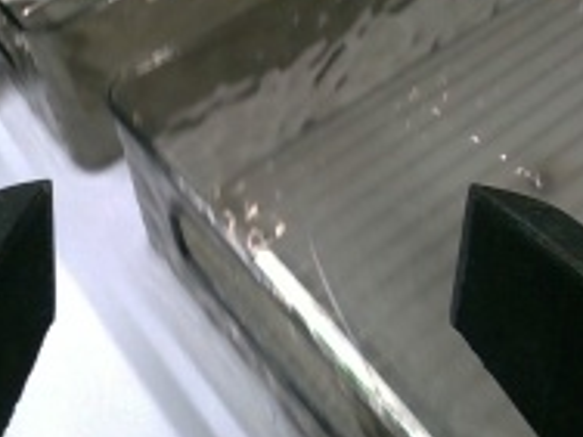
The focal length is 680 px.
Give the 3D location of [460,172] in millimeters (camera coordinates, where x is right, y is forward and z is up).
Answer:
(62, 265, 18)

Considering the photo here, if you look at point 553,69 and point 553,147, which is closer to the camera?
point 553,147

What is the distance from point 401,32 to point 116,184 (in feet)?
0.423

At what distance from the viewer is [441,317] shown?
232 millimetres

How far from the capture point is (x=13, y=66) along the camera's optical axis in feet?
0.860

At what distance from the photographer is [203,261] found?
7.55 inches

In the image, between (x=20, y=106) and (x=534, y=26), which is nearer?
(x=20, y=106)

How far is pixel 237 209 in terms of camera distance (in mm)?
255

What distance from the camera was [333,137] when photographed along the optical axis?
0.902 feet

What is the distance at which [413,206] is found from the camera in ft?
0.842

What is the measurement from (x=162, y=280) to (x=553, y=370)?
169 millimetres

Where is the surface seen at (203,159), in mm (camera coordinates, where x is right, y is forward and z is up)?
(-32, 241, 21)

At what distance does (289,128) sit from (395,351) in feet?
0.310

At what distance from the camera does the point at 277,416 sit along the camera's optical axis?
0.213m

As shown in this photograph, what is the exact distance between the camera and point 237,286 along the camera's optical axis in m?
0.176

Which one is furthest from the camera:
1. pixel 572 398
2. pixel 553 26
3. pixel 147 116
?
pixel 553 26

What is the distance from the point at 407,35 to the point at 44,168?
15.8 centimetres

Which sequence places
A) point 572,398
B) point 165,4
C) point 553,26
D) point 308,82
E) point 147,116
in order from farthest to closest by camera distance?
point 553,26, point 308,82, point 165,4, point 147,116, point 572,398

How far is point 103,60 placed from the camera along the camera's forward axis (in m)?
0.225

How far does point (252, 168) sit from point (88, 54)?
0.079 meters

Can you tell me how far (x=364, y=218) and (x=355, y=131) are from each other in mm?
42

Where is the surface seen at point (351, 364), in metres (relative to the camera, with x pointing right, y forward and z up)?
(0.012, 0.142, -0.029)

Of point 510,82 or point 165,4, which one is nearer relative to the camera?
point 165,4
